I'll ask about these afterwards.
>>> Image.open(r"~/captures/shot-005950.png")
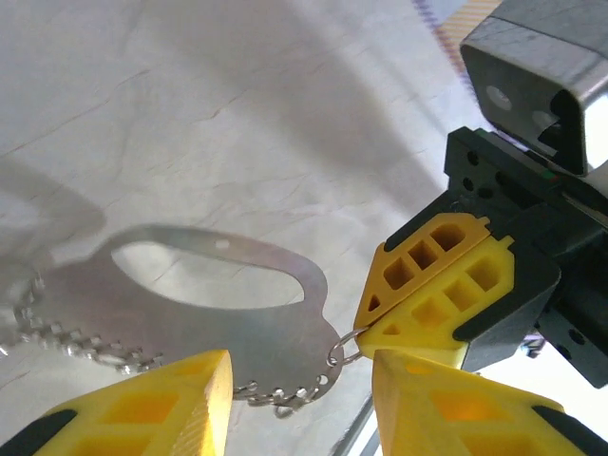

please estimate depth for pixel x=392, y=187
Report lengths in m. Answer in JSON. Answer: {"estimate_m": 0.374}
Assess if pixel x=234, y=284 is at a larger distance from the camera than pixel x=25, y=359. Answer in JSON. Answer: {"estimate": true}
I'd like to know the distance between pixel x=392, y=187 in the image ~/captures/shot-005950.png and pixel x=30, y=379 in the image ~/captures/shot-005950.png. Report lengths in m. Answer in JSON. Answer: {"estimate_m": 0.319}
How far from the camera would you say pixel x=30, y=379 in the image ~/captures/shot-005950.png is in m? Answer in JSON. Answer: {"estimate_m": 0.167}
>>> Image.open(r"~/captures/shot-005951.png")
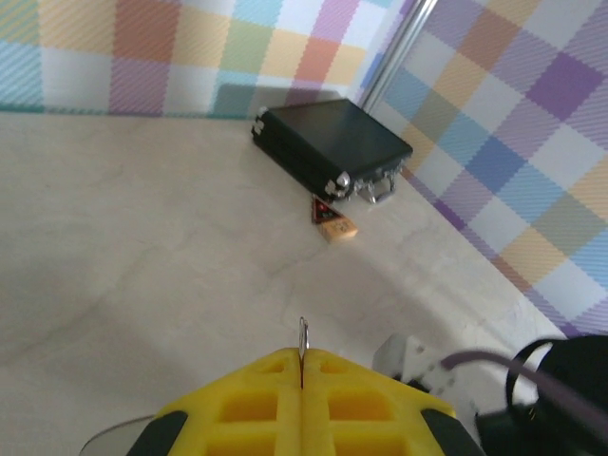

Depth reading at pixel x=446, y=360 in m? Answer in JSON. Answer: {"estimate_m": 0.255}
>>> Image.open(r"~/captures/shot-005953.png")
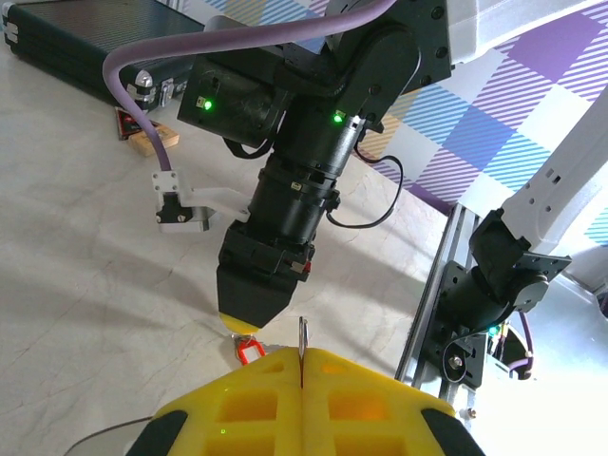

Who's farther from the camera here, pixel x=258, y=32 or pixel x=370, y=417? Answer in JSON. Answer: {"estimate": "pixel x=258, y=32"}
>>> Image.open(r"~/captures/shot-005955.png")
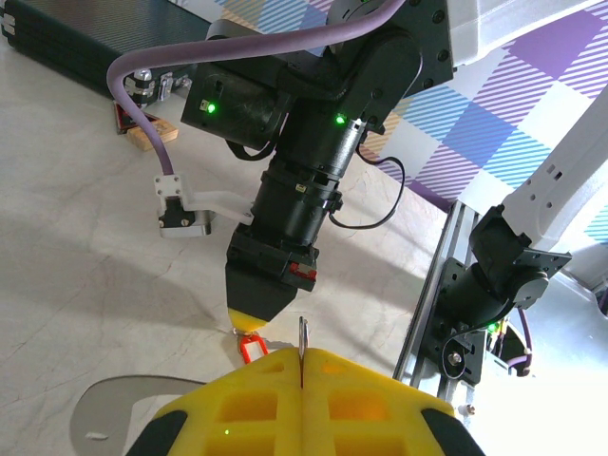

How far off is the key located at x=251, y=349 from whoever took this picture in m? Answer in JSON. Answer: {"estimate_m": 0.327}
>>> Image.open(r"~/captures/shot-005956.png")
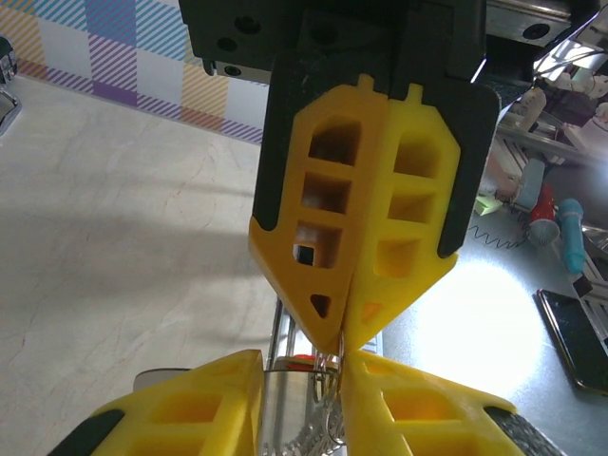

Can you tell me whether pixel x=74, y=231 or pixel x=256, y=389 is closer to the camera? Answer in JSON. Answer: {"estimate": "pixel x=256, y=389"}
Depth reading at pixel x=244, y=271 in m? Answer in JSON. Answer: {"estimate_m": 0.485}
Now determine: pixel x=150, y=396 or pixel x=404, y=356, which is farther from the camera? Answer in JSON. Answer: {"estimate": "pixel x=404, y=356"}
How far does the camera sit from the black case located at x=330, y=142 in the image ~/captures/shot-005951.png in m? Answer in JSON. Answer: {"estimate_m": 0.649}
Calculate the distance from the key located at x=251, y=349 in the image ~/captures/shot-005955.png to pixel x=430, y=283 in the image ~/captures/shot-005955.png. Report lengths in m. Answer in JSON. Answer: {"estimate_m": 0.281}
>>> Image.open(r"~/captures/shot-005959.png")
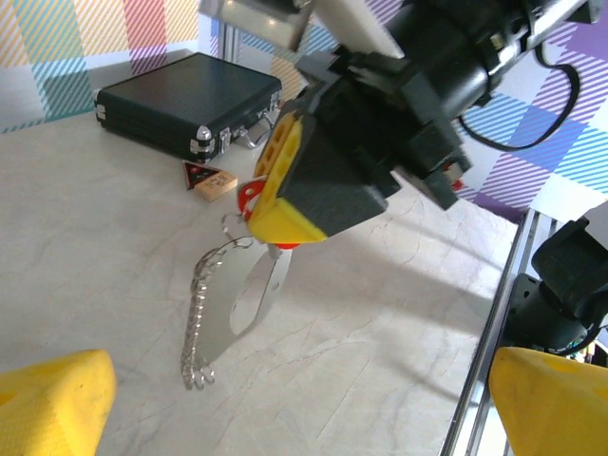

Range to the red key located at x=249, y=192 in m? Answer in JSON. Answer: {"estimate_m": 0.192}
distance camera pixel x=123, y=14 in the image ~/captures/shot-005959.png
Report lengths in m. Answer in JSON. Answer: {"estimate_m": 0.652}
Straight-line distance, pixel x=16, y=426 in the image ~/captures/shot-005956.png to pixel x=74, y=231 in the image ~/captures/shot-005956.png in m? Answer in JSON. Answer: {"estimate_m": 0.223}
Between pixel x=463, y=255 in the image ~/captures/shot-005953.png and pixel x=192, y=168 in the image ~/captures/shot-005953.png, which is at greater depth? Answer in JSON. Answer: {"estimate": "pixel x=463, y=255 in the image ~/captures/shot-005953.png"}
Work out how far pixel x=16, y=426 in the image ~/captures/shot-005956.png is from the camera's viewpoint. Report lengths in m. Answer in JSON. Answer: {"estimate_m": 0.309}
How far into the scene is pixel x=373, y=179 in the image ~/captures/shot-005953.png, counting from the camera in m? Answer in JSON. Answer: {"estimate_m": 0.663}
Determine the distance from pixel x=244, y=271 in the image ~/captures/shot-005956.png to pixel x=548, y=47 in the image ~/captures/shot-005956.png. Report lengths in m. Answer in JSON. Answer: {"estimate_m": 0.421}
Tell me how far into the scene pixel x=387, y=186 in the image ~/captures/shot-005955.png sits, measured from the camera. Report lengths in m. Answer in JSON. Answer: {"estimate_m": 0.654}
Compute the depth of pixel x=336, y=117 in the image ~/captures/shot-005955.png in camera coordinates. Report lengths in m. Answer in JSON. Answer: {"estimate_m": 0.233}
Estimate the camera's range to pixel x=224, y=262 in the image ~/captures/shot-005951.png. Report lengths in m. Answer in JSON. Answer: {"estimate_m": 0.452}
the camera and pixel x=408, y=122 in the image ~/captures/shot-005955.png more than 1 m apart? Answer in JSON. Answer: {"estimate": false}
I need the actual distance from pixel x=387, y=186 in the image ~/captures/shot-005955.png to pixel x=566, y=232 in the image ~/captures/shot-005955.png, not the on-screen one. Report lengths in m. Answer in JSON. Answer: {"estimate_m": 0.335}
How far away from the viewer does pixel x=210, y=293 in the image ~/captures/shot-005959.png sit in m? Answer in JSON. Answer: {"estimate_m": 0.217}
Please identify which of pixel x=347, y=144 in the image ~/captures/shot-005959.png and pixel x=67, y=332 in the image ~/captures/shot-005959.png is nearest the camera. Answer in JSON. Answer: {"estimate": "pixel x=347, y=144 in the image ~/captures/shot-005959.png"}
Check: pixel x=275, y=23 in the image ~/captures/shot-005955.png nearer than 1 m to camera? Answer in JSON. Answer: {"estimate": true}
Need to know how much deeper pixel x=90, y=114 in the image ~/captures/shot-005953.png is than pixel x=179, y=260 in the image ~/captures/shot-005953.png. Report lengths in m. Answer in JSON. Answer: {"estimate_m": 0.112}
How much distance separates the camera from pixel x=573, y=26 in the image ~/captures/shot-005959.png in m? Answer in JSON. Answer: {"estimate_m": 0.538}
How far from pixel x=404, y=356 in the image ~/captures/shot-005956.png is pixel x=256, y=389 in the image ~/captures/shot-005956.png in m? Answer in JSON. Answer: {"estimate_m": 0.421}
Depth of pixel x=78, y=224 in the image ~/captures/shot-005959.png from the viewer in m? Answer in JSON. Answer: {"estimate_m": 0.447}
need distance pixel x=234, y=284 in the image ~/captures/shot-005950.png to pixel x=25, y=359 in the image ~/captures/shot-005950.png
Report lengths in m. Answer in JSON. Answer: {"estimate_m": 0.112}
